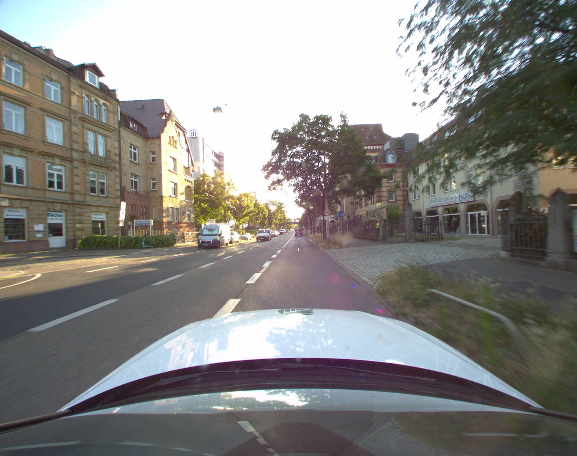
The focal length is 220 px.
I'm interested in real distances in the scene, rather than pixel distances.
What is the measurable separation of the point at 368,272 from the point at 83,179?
2630cm

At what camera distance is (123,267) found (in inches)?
406

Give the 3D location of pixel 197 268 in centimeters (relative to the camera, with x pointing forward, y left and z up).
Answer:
(917, 404, -175)

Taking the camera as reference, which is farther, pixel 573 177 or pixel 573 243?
pixel 573 177

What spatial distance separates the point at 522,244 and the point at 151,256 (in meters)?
19.3

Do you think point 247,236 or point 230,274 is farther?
point 247,236

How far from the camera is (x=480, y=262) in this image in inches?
277

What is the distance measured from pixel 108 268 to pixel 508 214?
17.0 metres

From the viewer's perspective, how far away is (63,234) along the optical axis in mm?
18950

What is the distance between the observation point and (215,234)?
21892mm

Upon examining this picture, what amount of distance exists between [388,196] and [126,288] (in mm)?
34541

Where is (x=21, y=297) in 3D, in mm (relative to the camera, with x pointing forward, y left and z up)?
(5651, 7097, -1829)

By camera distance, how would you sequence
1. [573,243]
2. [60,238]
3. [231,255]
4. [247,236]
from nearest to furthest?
[573,243], [231,255], [60,238], [247,236]

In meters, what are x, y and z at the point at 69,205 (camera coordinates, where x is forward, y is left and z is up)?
(19.20, 19.87, 1.84)

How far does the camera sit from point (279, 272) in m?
7.52

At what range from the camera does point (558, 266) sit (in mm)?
5486

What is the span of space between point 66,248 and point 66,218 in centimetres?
260

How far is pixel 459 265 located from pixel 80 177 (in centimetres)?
2877

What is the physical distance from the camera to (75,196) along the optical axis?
19.6 metres

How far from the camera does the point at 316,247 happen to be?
17.6 m

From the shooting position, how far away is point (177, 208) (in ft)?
103

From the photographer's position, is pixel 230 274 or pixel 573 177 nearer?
pixel 230 274

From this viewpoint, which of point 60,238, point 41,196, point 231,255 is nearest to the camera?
point 231,255
